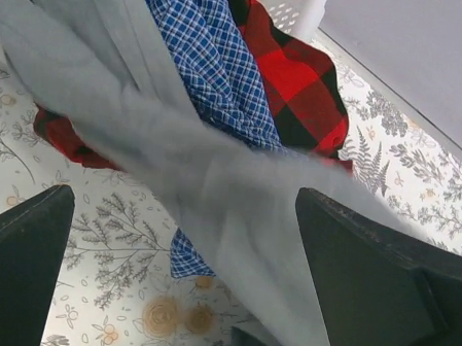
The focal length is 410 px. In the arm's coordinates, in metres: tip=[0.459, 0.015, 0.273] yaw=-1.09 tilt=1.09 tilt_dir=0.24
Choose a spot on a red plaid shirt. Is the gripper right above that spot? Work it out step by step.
Red plaid shirt: pixel (293, 77)
Spot straight below the gripper: (75, 205)
Gap right in the picture: about 0.129 m
Gap up in the picture: about 0.093 m
Picture right, in the arm's axes = (cos(yaw), sin(yaw)) = (cos(-1.09), sin(-1.09)) = (0.462, -0.887)
Picture up, in the arm's axes = (-sin(yaw), cos(yaw)) = (0.887, 0.462)
Move = gap right * picture right + gap up * picture up = 0.129 * (0.462, -0.887) + 0.093 * (0.887, 0.462) = (0.142, -0.071) m
Goal = tip + move = (0.459, 0.015) + (0.142, -0.071) = (0.601, -0.056) m
Length of the move = sqrt(0.142^2 + (-0.071)^2) = 0.159 m
Lined up (within 0.02 m)? 0.159 >= 0.02, so no
